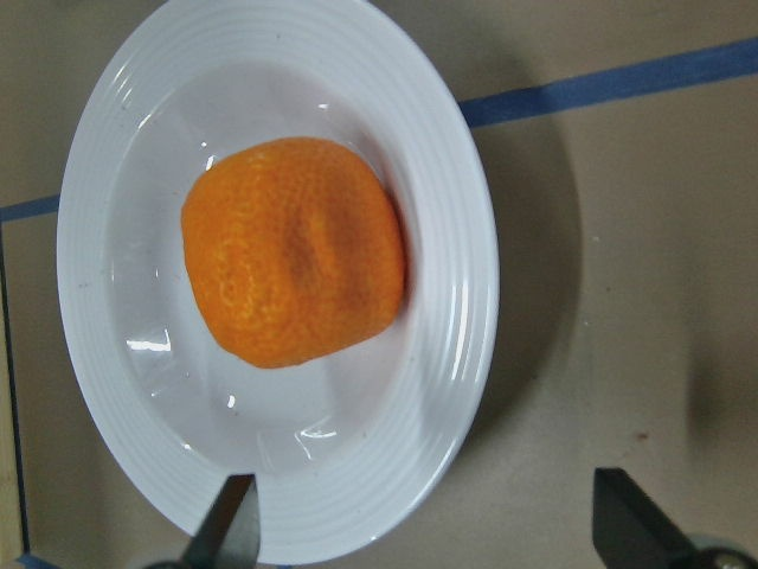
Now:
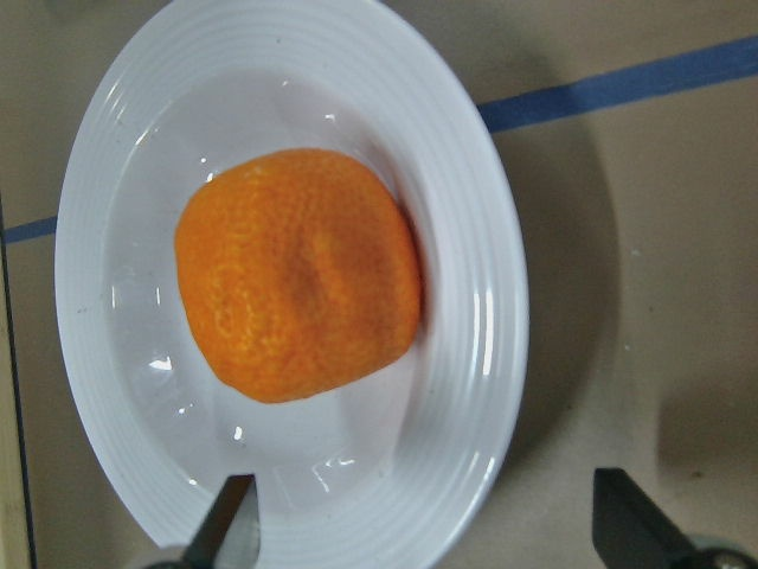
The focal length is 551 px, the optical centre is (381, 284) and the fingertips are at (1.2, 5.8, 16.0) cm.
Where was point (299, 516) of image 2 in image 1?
[289, 474]
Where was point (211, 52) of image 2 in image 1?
[214, 44]
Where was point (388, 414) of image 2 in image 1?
[372, 381]
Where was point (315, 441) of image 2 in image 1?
[305, 406]
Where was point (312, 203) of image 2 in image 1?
[309, 186]
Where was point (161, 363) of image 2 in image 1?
[159, 335]
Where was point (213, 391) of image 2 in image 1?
[208, 362]
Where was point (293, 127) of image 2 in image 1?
[290, 116]
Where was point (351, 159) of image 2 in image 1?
[343, 148]
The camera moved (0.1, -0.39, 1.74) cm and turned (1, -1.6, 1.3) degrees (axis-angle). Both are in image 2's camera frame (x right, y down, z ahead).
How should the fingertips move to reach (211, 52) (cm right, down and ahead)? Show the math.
Same point in image 1: (214, 44)
Lens distortion: small
Without the rotation = (214, 44) rotated by (-1, 1.6, -1.3) degrees = (227, 61)
Parallax in x = 227 - 211 = 16 px
Pixels from centre = 227 - 381 = -154 px
Depth = (focal length * move right - pixels from centre * move ahead) / parallax = (551 * 0.1 - (-154) * 1.74) / 16 = (55.1 - (-267.96)) / 16 = 323.06 / 16 = 20.2 cm
Right of the camera = (x - centre x) * depth / focal length = (211 - 381) * 20.2 / 551 = -6.2 cm
Down from the camera = (y - centre y) * depth / focal length = (52 - 284) * 20.2 / 551 = -8.5 cm
From the fingertips = (right, down, depth) - fingertips = (-6.2, -8.5, 20.2) - (1.2, 5.8, 16.0) = (-7.4, -14.3, 4.2) cm
Between the fingers? no
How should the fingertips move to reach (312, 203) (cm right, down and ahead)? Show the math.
Same point in image 1: (309, 186)
Lens distortion: small, but there's too little parallax to triangulate reliably
Depth by eye ≈ 14.3 cm
Right of the camera = (x - centre x) * depth / focal length = (312 - 381) * 14.3 / 551 = -1.8 cm
Down from the camera = (y - centre y) * depth / focal length = (203 - 284) * 14.3 / 551 = -2.1 cm
From the fingertips = (right, down, depth) - fingertips = (-1.8, -2.1, 14.3) - (1.2, 5.8, 16.0) = (-3.0, -7.9, -1.7) cm
Between the fingers? no
